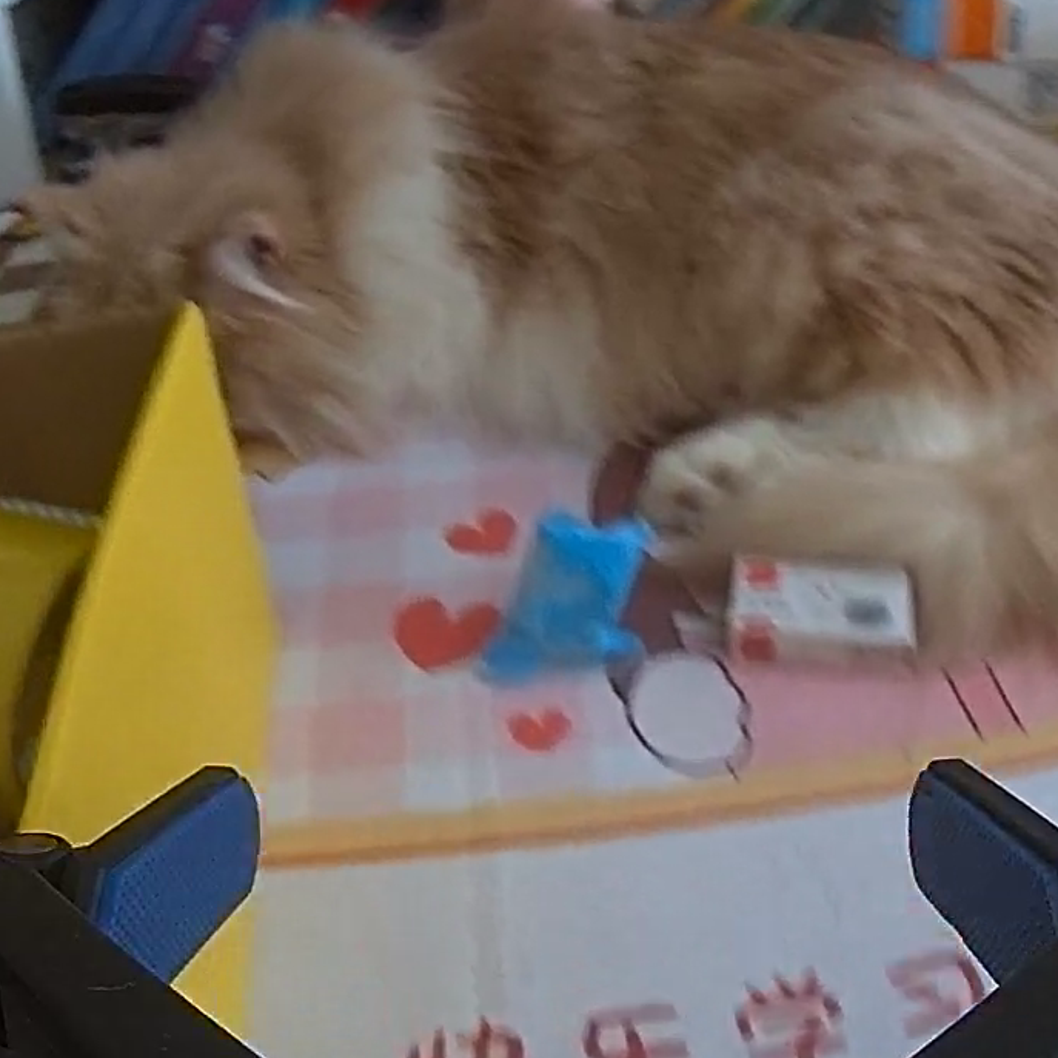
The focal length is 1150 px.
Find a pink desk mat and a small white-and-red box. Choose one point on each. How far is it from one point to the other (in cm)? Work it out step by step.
Pink desk mat: pixel (587, 915), depth ≈ 27.3 cm
Small white-and-red box: pixel (818, 612), depth ≈ 33.7 cm
Offset across the image ≈ 9.8 cm
Depth offset = 33.7 − 27.3 = 6.4 cm
Straight-line distance = √(offset across the image² + depth offset²) = √(9.8² + 6.4²) = 11.7 cm
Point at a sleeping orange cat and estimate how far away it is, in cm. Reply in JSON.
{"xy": [712, 254], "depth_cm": 37.8}
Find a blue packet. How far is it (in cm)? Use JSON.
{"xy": [567, 598], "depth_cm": 32.8}
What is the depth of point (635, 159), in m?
0.42
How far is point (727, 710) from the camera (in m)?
0.33
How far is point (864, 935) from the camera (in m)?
0.27
